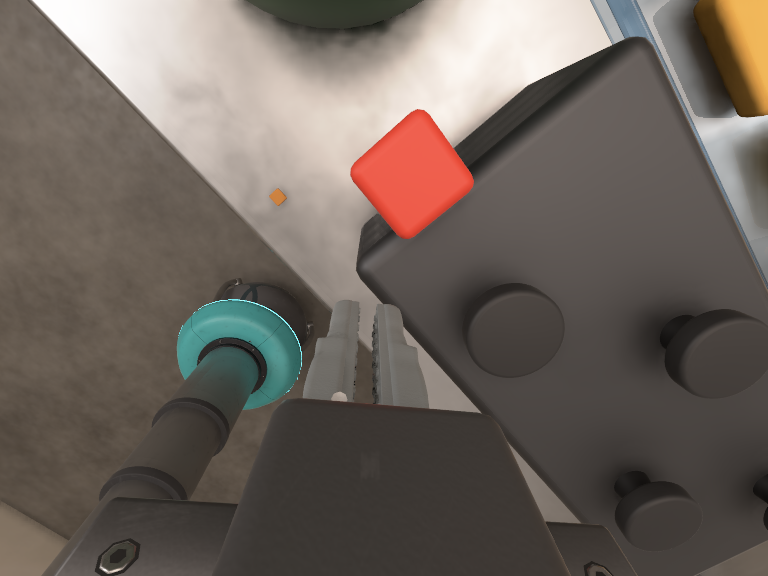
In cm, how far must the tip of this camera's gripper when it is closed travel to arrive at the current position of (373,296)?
31.0

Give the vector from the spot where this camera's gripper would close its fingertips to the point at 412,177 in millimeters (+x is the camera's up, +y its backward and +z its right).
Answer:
(81, -48, 26)

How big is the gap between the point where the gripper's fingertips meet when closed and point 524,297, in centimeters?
12.6

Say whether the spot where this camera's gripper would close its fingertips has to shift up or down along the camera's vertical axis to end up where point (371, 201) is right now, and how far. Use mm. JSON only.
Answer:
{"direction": "up", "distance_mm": 69}

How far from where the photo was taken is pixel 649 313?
0.297m

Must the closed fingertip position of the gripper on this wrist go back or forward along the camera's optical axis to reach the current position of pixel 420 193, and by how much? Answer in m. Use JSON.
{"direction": "forward", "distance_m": 0.052}

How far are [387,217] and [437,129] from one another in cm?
5.9

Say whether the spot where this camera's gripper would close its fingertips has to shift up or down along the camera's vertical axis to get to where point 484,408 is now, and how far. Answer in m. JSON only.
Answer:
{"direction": "down", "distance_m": 0.096}

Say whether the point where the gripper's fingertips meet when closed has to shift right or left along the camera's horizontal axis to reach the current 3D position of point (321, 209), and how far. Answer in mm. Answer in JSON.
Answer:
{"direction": "left", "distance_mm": 68}

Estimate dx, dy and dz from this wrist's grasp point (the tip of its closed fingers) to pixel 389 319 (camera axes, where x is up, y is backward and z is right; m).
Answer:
(0.001, 0.019, 0.011)

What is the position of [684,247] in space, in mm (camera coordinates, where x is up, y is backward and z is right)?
(32, -279, 235)

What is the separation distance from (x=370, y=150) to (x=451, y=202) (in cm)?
5.9

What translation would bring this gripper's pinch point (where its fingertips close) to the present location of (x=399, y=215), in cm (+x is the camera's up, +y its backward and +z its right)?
(6.0, -5.6, 1.8)

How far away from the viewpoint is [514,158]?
0.829ft

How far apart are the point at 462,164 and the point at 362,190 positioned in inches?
2.48

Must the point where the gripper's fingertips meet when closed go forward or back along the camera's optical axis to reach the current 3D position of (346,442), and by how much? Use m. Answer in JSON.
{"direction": "back", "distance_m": 0.126}

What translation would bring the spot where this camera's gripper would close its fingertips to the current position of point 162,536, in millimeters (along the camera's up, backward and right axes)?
(-20, 118, -23)

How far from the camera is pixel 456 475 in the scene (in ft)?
0.129

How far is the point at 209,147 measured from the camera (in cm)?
40.9

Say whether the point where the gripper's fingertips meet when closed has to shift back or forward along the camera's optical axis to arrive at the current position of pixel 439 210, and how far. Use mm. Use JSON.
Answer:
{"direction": "forward", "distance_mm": 57}
